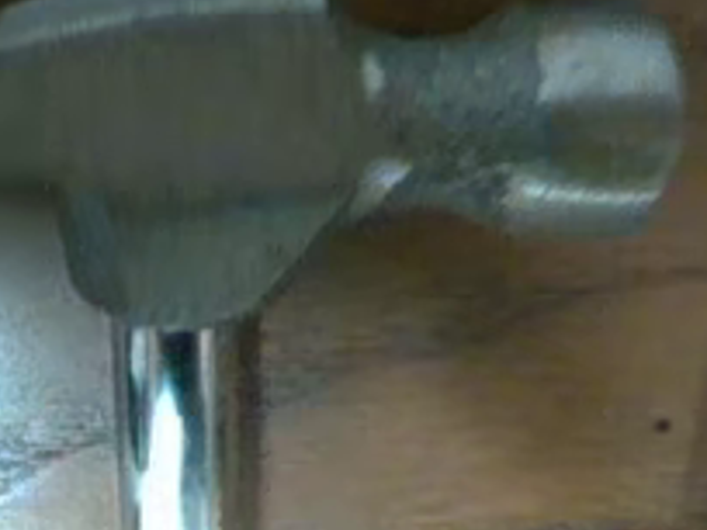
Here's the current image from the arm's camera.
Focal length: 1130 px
Question: Tell me the distance between the camera and pixel [116, 341]. Roughly is fine.
Answer: I'd estimate 4 inches.

Question: Is the separation between pixel [525, 216] and the camera under 6 inches?
Answer: Yep

Question: How far are pixel [116, 341] and pixel [670, 306] from each other? Roughly is fine.
Answer: Best guess: 2 inches.

Question: Pick the nearer of pixel [382, 199] and pixel [136, 504].
Answer: Pixel [382, 199].

Question: Please determine whether pixel [313, 57] is closer to the camera than pixel [670, 306].
Answer: Yep

